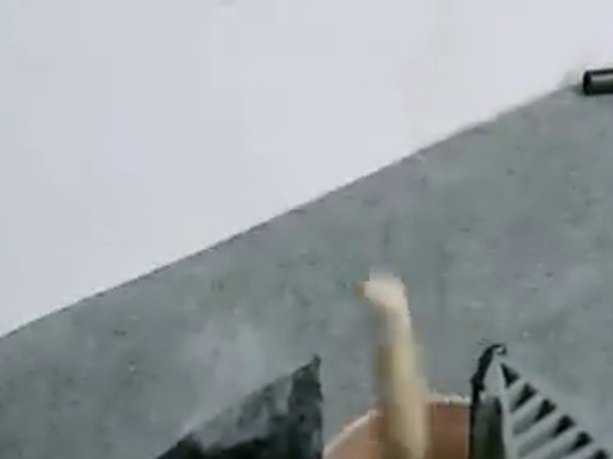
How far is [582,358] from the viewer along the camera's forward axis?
47.9 centimetres

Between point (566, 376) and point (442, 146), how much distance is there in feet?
0.675

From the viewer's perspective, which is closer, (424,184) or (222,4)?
(222,4)

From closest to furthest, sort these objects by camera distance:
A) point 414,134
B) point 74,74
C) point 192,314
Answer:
1. point 74,74
2. point 192,314
3. point 414,134

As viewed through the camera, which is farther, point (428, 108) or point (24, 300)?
point (428, 108)

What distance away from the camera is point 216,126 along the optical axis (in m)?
0.508

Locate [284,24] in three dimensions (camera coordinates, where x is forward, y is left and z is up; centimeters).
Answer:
(49.3, 1.2, 11.1)

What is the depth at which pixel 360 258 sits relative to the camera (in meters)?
0.543

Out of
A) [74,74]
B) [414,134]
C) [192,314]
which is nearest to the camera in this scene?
[74,74]

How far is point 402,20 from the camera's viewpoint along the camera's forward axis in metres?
0.536

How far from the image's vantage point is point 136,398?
0.476 m

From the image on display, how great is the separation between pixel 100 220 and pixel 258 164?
9.8 centimetres

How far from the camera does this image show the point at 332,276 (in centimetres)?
53.3

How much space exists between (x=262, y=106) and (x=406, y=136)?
0.121 metres

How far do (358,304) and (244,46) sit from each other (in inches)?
6.16

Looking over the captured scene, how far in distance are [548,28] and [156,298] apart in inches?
12.56

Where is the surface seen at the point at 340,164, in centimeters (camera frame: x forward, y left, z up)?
(57.7, -2.2, 4.2)

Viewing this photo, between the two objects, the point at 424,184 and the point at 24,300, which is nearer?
the point at 24,300

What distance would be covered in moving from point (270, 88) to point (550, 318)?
20.5 centimetres

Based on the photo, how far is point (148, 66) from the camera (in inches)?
18.22

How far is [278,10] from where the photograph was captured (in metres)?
0.485

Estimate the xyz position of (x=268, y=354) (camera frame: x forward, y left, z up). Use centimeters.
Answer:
(49.2, 2.1, -6.8)

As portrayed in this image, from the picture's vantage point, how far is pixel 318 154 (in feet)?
1.846
